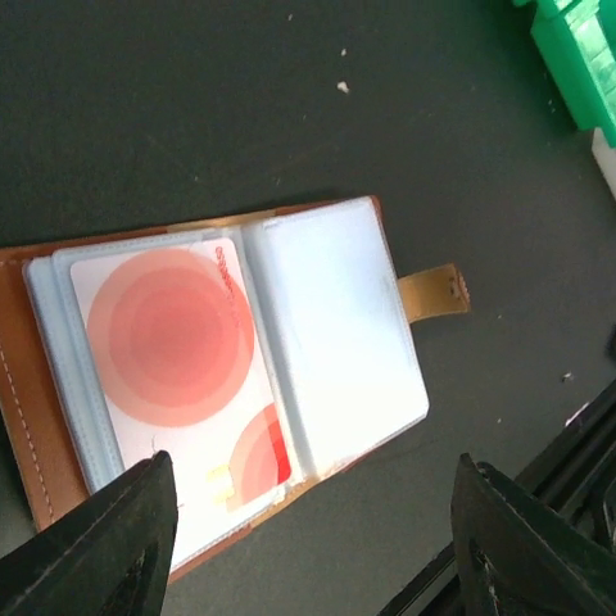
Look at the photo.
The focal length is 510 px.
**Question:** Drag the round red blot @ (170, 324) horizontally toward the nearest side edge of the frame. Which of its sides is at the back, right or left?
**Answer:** right

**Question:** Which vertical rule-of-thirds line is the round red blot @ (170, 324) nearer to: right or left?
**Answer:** left

